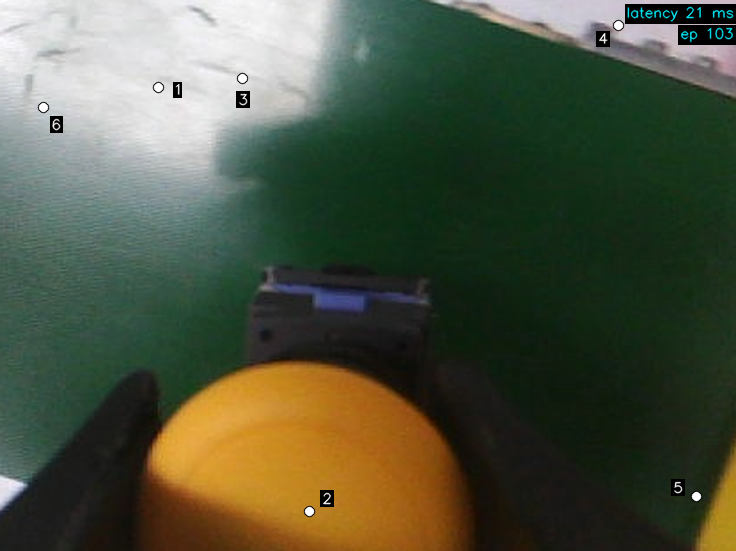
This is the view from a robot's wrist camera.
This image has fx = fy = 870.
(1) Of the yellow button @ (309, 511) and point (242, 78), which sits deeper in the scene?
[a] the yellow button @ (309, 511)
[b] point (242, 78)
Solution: b
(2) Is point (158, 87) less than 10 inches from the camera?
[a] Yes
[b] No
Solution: a
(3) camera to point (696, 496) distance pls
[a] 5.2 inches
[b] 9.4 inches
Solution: b
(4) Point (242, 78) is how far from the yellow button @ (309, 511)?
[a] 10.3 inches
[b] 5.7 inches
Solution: b
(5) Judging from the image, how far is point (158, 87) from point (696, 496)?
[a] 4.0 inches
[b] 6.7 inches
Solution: b
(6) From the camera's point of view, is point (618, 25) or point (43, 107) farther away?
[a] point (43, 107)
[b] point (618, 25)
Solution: b
